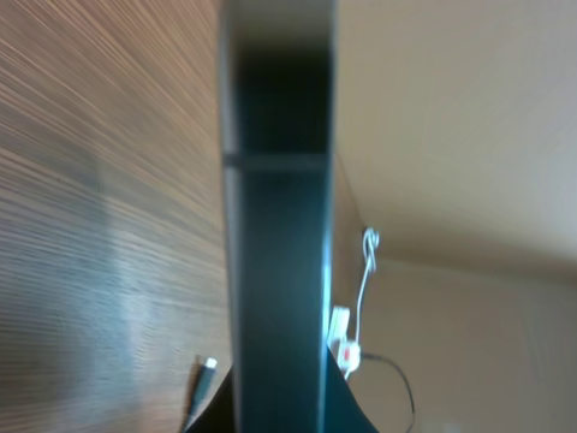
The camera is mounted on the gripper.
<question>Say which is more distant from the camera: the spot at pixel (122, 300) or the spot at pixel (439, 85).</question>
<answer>the spot at pixel (439, 85)</answer>
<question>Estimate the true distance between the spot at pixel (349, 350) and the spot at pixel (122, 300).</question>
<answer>21.1 inches</answer>
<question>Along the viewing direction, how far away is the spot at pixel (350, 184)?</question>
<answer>28.2 inches</answer>
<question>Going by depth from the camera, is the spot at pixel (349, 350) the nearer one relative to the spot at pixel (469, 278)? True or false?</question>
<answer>true</answer>
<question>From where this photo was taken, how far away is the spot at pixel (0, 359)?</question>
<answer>5.7 inches</answer>
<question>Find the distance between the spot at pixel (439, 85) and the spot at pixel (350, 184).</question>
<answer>12.3 inches</answer>
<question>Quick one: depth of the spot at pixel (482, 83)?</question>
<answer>15.8 inches</answer>
